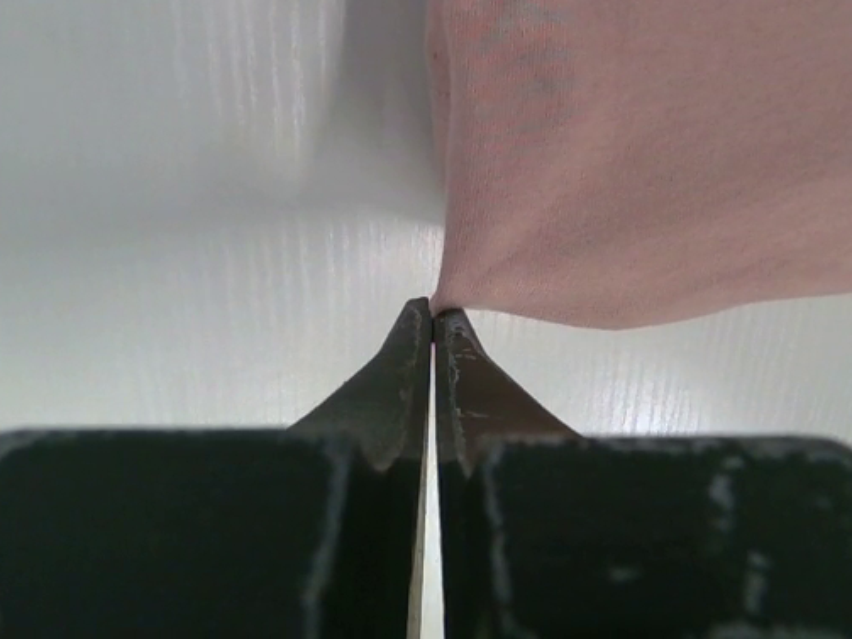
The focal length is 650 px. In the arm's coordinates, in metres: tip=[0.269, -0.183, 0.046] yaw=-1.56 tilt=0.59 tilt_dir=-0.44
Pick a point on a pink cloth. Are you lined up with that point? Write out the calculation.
Pink cloth: at (703, 31)
Spot straight below the gripper: (395, 260)
Offset right in the picture ~ 0.086 m
Offset up in the picture ~ 0.059 m
Picture right, in the arm's axes = (cos(yaw), sin(yaw)) = (cos(-1.56), sin(-1.56)) = (0.011, -1.000)
Picture up, in the arm's axes = (-sin(yaw), cos(yaw)) = (1.000, 0.011)
Move = offset right * picture right + offset up * picture up = 0.086 * (0.011, -1.000) + 0.059 * (1.000, 0.011) = (0.060, -0.085) m
Target = tip + move = (0.269, -0.183) + (0.060, -0.085) = (0.329, -0.268) m
Length of the move = sqrt(0.060**2 + (-0.085)**2) = 0.104 m
Lined up (within 0.02 m)? 0.104 >= 0.02, so no
